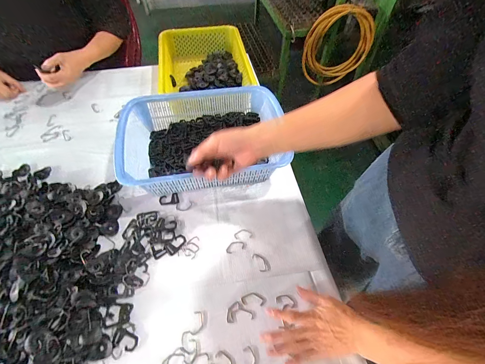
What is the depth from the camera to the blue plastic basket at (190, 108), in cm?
58.5
